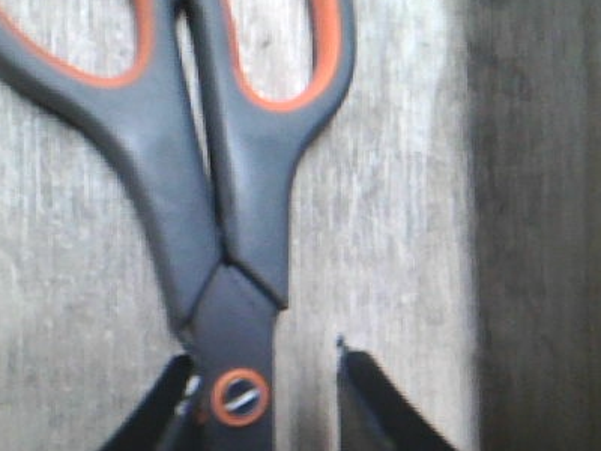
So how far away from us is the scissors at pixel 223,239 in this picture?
14.3cm
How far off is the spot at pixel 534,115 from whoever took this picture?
18.2cm
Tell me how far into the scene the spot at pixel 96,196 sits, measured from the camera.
14.7cm
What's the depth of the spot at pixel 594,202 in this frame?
18.5cm
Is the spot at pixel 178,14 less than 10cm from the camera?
nope
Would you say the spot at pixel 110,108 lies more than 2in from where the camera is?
yep
